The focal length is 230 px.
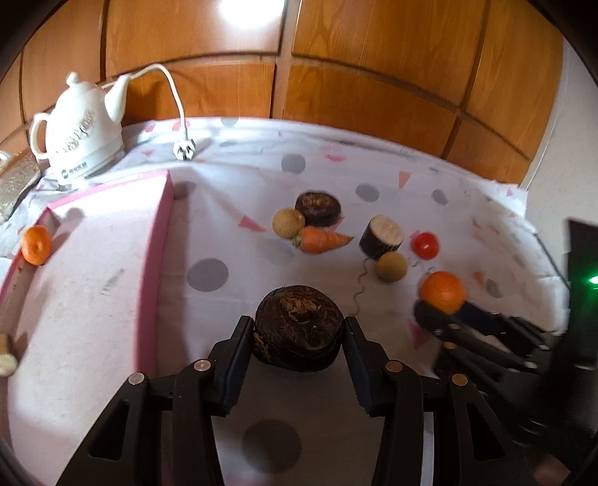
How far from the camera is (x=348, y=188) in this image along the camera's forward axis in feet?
0.888

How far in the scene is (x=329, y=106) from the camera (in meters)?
0.349

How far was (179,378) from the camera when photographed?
64 millimetres

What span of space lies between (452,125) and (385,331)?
19.17 inches

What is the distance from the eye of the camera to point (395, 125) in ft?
1.212

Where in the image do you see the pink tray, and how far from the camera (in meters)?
(156, 260), 0.136 meters

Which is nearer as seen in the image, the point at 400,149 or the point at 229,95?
the point at 229,95

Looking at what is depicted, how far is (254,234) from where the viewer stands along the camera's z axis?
0.622 ft

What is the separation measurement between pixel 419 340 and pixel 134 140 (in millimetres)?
510

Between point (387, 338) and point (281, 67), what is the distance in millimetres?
425

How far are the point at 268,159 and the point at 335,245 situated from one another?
0.153 meters

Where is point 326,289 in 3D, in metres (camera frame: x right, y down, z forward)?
(0.021, 0.022, 0.166)

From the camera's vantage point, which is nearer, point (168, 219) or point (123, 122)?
point (168, 219)

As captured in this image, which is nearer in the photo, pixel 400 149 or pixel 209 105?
pixel 209 105

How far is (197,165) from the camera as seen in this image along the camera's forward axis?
0.232 metres

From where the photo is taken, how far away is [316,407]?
108 millimetres

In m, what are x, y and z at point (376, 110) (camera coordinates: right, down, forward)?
(0.151, -0.284, 0.350)

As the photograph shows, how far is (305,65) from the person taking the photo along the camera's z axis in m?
0.290

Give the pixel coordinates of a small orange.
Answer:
[36, 245]
